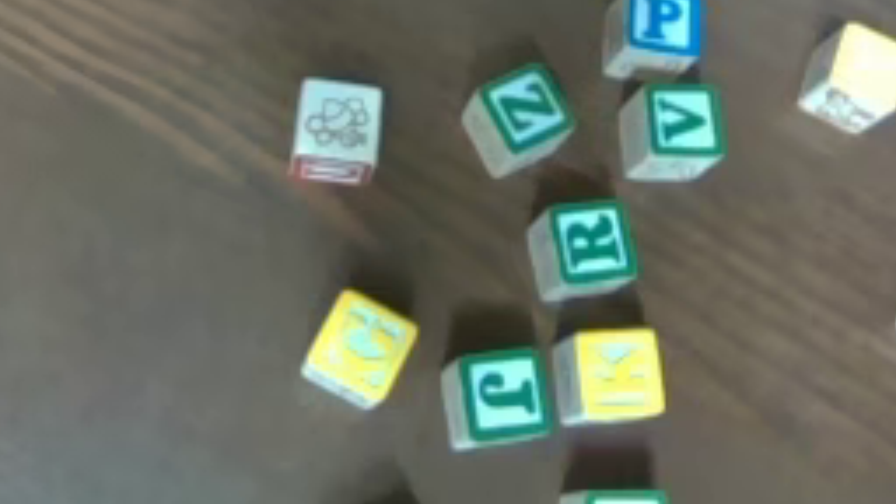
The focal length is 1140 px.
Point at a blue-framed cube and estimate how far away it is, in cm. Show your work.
Pixel: (656, 19)
Endpoints: (607, 28), (701, 28)
Size in the image = 701 − 607 = 94 px
True size ≈ 3.7 cm
Distance from the camera = focal length × true size / size in the image = 1140 × 3.7 / 94 = 44.9 cm
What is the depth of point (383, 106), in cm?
45.8
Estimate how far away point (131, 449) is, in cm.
40.2
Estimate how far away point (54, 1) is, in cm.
45.4
